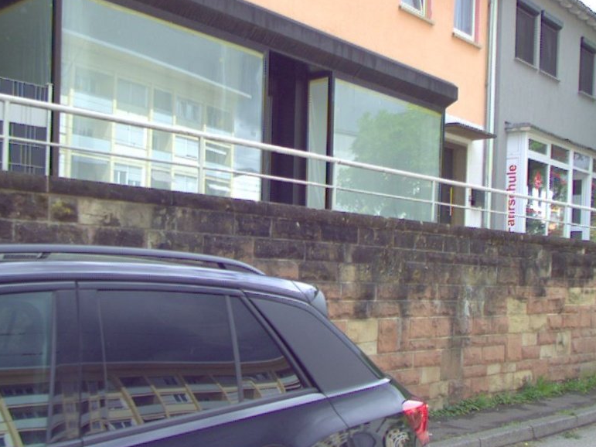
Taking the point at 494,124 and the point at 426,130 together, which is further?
the point at 494,124

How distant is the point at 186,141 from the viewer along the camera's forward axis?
1033 cm

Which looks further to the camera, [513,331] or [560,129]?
[560,129]

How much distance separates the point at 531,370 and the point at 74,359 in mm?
7038

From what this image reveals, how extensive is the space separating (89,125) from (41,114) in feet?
4.60

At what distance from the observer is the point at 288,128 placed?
39.1 feet

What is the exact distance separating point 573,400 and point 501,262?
1818 millimetres

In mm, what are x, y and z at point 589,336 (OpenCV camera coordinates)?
(3738, 1445, 10507)

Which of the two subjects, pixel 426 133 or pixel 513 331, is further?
pixel 426 133

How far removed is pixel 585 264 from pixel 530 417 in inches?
127

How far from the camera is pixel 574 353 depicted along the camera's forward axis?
10.1 meters

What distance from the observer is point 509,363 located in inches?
349

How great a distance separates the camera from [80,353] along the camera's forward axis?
3268 millimetres

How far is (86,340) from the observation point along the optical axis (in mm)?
3255

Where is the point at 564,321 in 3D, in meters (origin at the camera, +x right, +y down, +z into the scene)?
(3.25, 1.19, 9.93)

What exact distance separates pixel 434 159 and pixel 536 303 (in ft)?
17.2

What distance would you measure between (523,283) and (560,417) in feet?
5.49

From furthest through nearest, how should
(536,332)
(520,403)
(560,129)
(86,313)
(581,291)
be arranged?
(560,129) > (581,291) > (536,332) > (520,403) > (86,313)

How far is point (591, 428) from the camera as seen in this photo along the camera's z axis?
8.02 meters

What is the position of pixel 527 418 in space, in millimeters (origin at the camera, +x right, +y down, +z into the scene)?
(2180, 1826, 7634)

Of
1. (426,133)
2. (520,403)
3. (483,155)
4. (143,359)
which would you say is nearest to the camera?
(143,359)

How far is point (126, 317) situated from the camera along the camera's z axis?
1.94 meters

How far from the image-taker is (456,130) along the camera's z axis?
15770mm
